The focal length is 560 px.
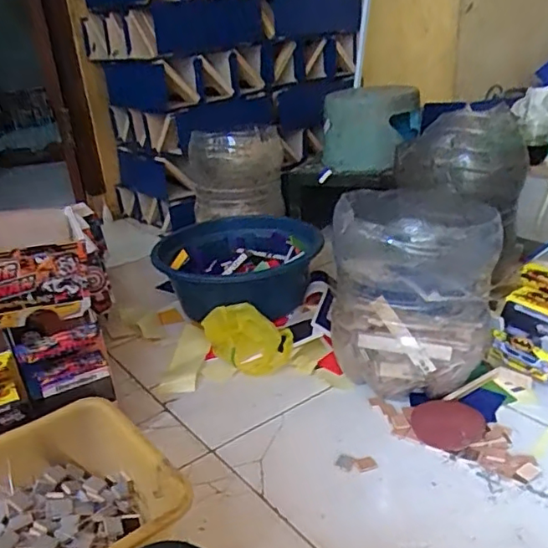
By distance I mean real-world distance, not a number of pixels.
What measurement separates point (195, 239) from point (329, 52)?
2.526 ft

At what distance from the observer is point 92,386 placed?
2.591 feet

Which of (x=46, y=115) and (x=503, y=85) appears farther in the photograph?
(x=46, y=115)

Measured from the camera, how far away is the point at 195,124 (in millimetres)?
1628

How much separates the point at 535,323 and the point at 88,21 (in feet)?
4.139

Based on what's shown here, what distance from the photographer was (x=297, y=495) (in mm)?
713

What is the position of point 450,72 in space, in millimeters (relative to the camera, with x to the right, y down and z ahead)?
(445, -508, 1499)

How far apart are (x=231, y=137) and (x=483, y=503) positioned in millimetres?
919

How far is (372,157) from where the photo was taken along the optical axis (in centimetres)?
139.1

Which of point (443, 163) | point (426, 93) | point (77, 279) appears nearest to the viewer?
point (77, 279)

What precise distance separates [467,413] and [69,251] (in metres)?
0.617

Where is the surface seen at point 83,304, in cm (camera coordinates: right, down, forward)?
(-29.9, 4.9, 86.5)

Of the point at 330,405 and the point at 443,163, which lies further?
the point at 443,163

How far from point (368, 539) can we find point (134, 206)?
140.0 cm

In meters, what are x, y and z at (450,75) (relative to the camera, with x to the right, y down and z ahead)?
(0.444, -0.498, 1.495)

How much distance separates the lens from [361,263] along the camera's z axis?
81.3 centimetres

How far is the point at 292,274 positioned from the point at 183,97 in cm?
74.9

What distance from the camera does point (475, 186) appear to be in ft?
3.554

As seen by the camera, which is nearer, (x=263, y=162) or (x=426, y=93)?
(x=263, y=162)

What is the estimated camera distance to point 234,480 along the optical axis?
743 millimetres

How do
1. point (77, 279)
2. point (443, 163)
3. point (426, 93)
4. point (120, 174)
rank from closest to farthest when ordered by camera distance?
1. point (77, 279)
2. point (443, 163)
3. point (426, 93)
4. point (120, 174)

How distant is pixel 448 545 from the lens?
63.2 cm

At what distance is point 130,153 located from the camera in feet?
5.496
